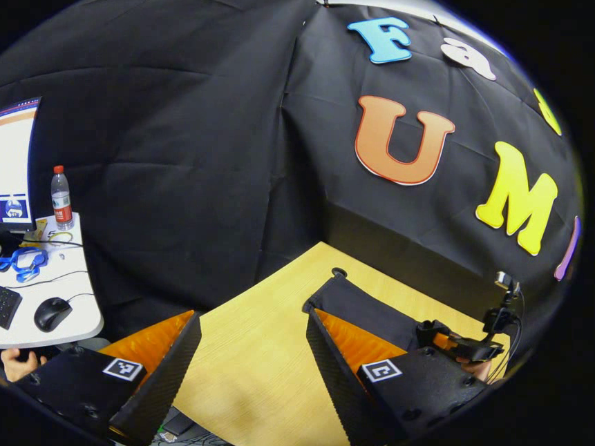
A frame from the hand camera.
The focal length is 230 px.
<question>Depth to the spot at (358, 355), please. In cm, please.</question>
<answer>The spot at (358, 355) has a depth from the camera of 8.6 centimetres.</answer>
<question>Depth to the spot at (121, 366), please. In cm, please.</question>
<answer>The spot at (121, 366) has a depth from the camera of 4.7 centimetres.</answer>
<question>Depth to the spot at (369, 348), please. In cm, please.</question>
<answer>The spot at (369, 348) has a depth from the camera of 9.2 centimetres.</answer>
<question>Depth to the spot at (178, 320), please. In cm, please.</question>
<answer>The spot at (178, 320) has a depth from the camera of 11.0 centimetres.</answer>
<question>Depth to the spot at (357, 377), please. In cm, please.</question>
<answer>The spot at (357, 377) has a depth from the camera of 6.8 centimetres.</answer>
